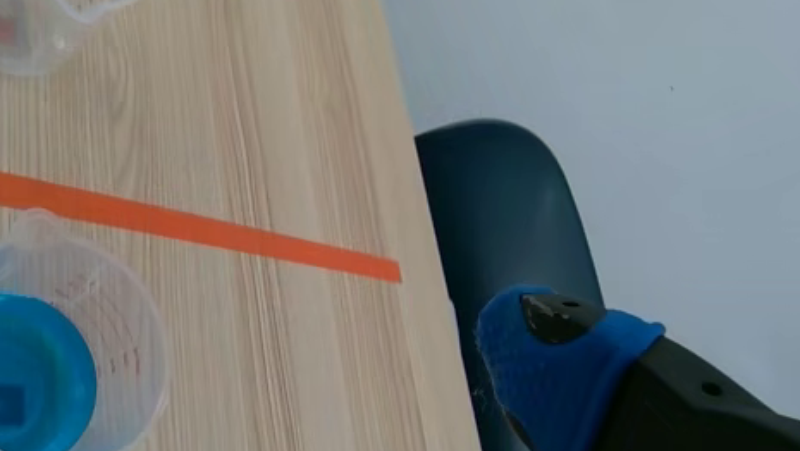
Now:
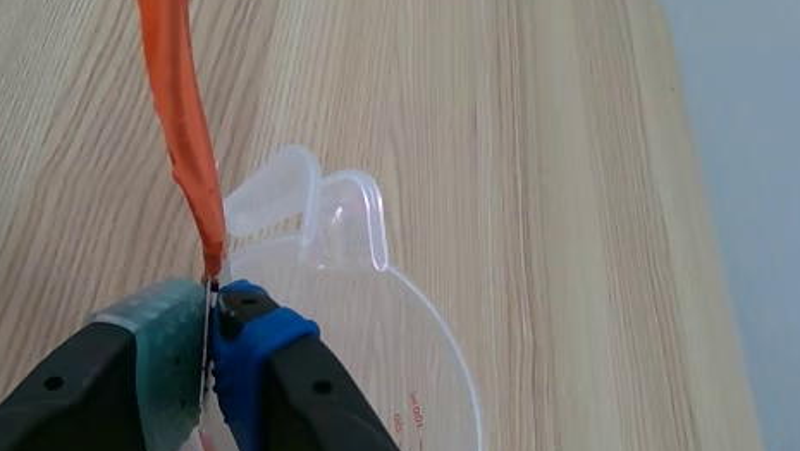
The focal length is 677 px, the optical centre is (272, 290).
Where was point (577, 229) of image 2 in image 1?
out of view
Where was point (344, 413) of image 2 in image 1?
on the gripper
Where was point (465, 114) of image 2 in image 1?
out of view
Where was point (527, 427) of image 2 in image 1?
[222, 39]
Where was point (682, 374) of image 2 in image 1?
[338, 24]
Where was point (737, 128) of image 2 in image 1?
out of view
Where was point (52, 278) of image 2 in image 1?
out of view
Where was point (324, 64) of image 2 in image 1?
out of view
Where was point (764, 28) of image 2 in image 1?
out of view
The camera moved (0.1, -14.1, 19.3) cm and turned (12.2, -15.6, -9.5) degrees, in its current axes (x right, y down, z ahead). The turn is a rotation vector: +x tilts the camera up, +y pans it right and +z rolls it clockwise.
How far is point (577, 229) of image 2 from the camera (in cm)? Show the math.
Same point in image 1: out of view, so can't triangulate
Estimated depth ≈ 42.4 cm
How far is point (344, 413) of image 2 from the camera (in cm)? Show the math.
Same point in image 1: it moves with the camera, so can't triangulate
Estimated depth ≈ 8.2 cm
